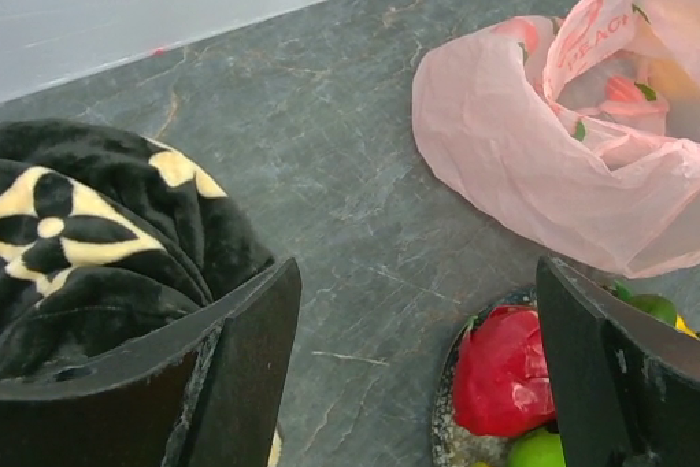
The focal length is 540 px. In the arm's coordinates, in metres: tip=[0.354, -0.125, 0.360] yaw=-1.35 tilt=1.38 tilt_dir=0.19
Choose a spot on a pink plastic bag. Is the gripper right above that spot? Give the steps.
Pink plastic bag: at (602, 137)
Going straight down, the gripper lands at: (369, 420)
Offset right in the picture ≈ 0.150 m
Offset up in the picture ≈ 0.168 m
Picture right, in the arm's axes = (cos(yaw), sin(yaw)) = (cos(-1.35), sin(-1.35)) = (0.219, -0.976)
Picture up, in the arm's axes = (-sin(yaw), cos(yaw)) = (0.976, 0.219)
Move = offset right × picture right + offset up × picture up = 0.150 × (0.219, -0.976) + 0.168 × (0.976, 0.219) = (0.197, -0.110) m
Target = tip + move = (0.354, -0.125) + (0.197, -0.110) = (0.551, -0.235) m
Distance to move = √(0.197² + (-0.110)²) = 0.226 m
Lined up (within 0.02 m)? 0.226 ≥ 0.02, so no
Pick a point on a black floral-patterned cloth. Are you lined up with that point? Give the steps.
Black floral-patterned cloth: at (108, 237)
Going straight down, the gripper lands at: (369, 420)
Offset right in the picture ≈ -0.205 m
Offset up in the picture ≈ 0.117 m
Picture right, in the arm's axes = (cos(yaw), sin(yaw)) = (cos(-1.35), sin(-1.35)) = (0.219, -0.976)
Picture up, in the arm's axes = (-sin(yaw), cos(yaw)) = (0.976, 0.219)
Move = offset right × picture right + offset up × picture up = -0.205 × (0.219, -0.976) + 0.117 × (0.976, 0.219) = (0.069, 0.226) m
Target = tip + move = (0.354, -0.125) + (0.069, 0.226) = (0.423, 0.101) m
Distance to move = √(0.069² + 0.226²) = 0.236 m
Lined up (within 0.02 m)? 0.236 ≥ 0.02, so no
